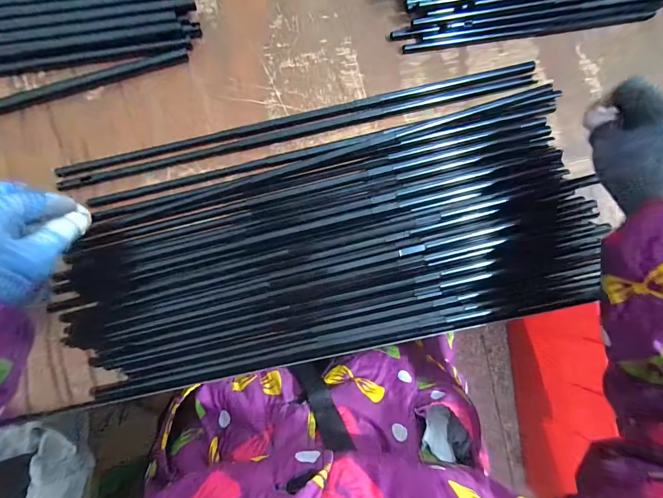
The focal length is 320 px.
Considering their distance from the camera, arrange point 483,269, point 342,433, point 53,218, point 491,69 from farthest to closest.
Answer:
point 491,69 > point 483,269 > point 342,433 > point 53,218

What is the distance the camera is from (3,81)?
319 millimetres

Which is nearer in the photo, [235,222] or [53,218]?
[53,218]

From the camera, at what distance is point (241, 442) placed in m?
0.306

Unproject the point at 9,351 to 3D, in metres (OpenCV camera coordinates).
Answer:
(-0.224, 0.071, 0.221)

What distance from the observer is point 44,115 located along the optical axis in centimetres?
32.1

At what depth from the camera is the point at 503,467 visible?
3.141ft

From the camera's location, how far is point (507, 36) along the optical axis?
38.6cm

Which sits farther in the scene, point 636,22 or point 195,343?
point 636,22

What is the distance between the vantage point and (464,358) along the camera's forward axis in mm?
986

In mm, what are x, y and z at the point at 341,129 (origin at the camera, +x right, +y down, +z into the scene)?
(11, -135, 360)

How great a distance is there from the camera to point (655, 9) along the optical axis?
41.1 centimetres

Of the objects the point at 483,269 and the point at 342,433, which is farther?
the point at 483,269

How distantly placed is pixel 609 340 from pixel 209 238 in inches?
15.10

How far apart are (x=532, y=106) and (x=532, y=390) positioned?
832 mm

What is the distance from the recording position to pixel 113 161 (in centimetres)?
32.5

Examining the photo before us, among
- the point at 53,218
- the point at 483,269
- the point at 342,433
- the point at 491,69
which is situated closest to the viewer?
the point at 53,218

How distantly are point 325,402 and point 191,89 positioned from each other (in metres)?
0.359

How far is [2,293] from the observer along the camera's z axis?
206mm

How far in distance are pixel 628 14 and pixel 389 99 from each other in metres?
0.332

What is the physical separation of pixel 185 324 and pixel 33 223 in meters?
0.144

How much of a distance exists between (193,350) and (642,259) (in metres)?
0.396

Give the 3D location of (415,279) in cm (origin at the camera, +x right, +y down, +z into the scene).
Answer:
(8.7, 3.1, 32.7)
